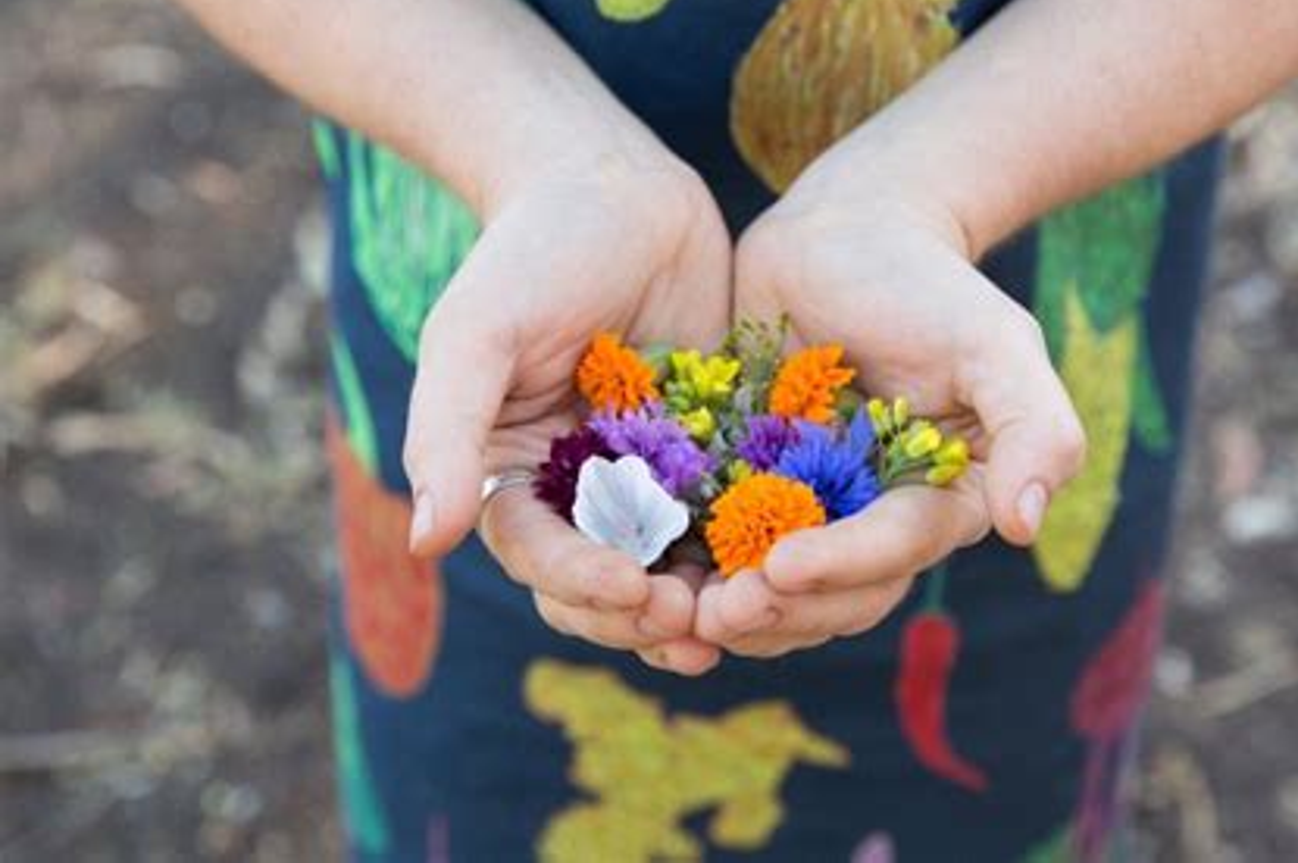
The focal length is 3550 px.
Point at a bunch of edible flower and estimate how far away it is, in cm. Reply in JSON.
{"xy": [730, 448], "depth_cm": 93.6}
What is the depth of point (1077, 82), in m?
0.935
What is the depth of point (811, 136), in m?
0.969
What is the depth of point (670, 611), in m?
0.848
